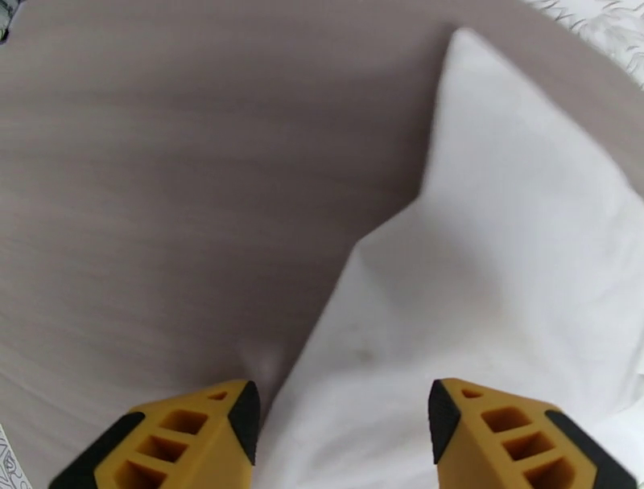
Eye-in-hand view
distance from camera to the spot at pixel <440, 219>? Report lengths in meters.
0.101 m
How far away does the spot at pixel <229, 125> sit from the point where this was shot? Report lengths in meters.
0.089 m
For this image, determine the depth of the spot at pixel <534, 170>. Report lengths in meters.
0.107 m
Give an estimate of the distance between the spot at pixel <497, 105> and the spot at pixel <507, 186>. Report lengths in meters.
0.029 m
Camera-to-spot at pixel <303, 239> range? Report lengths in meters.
0.095 m
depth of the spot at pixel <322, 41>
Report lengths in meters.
0.092 m
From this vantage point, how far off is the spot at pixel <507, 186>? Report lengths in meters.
0.105 m
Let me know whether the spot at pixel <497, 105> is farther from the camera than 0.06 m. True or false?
true
